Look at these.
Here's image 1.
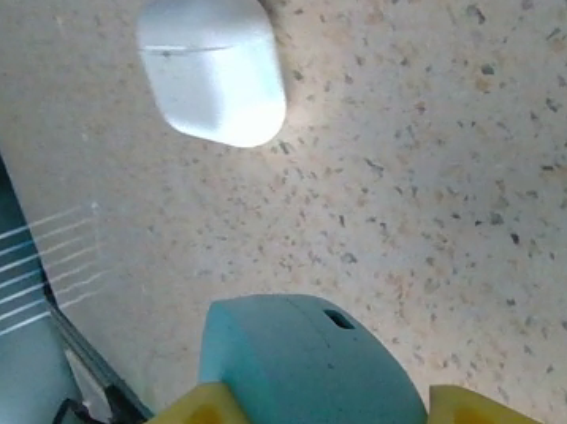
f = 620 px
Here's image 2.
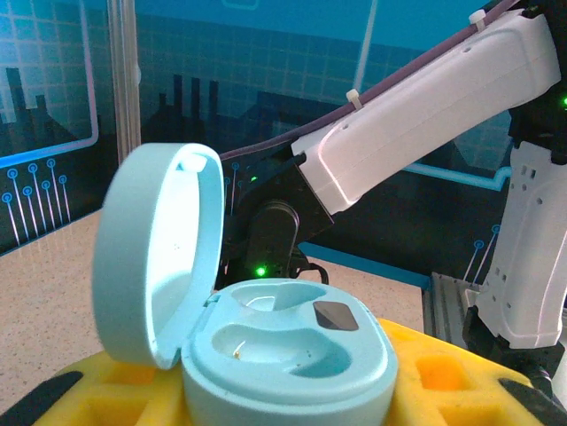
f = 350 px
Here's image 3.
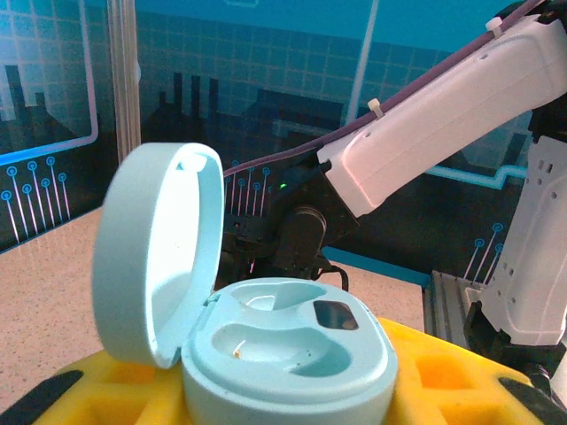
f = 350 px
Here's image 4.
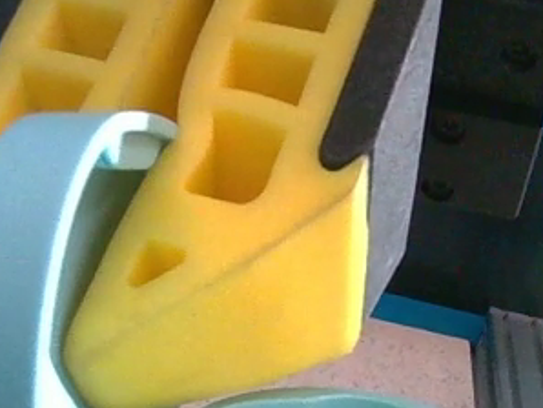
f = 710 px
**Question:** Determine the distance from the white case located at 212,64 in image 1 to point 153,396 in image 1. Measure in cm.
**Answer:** 37.3 cm

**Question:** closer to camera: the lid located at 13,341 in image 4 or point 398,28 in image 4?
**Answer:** the lid located at 13,341 in image 4

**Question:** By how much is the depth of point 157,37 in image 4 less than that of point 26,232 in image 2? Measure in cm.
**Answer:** 55.6 cm

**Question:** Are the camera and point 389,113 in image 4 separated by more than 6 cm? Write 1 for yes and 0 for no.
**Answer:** 1

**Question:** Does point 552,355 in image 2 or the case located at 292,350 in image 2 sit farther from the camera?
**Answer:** point 552,355 in image 2

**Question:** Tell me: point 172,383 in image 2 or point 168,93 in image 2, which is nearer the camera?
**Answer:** point 172,383 in image 2

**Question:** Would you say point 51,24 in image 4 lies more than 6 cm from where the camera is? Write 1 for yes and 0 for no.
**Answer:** 1

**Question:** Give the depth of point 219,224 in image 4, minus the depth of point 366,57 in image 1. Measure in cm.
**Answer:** -6.6 cm

